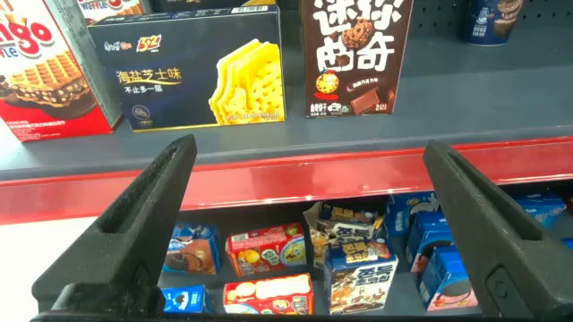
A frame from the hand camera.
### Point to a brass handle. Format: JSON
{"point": null}

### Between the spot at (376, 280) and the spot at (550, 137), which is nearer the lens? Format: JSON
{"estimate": "spot at (550, 137)"}

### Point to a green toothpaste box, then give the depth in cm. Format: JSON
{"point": null, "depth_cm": null}

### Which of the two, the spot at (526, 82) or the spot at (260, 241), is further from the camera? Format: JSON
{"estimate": "spot at (260, 241)"}

